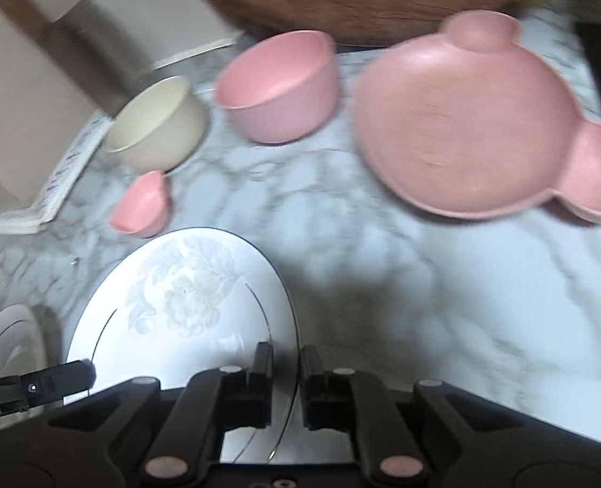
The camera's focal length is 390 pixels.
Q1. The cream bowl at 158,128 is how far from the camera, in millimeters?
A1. 353 millimeters

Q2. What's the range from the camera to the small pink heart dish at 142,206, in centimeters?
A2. 38.0 centimeters

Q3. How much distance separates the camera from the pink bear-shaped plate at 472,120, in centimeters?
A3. 27.2 centimeters

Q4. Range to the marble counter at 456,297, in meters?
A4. 0.213 meters

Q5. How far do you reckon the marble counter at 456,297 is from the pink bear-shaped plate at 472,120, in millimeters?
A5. 142 millimeters

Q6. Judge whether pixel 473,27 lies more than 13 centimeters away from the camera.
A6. Yes

